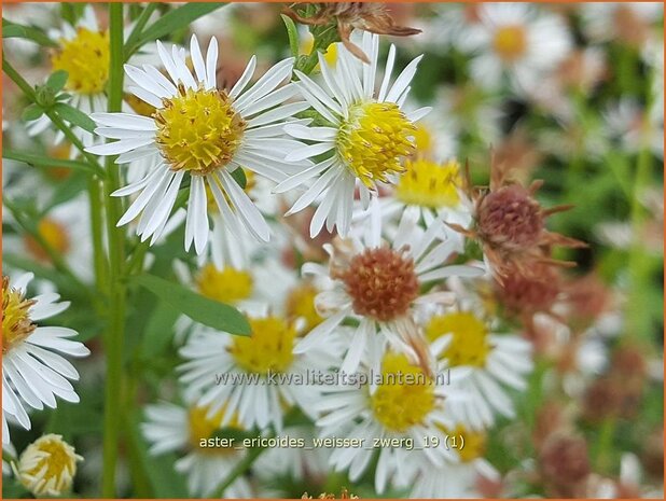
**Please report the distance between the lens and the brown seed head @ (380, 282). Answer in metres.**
0.089

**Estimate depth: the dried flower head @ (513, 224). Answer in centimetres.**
8.7

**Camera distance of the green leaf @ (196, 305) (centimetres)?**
8.5

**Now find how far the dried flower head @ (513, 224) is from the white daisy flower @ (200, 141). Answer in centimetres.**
2.2

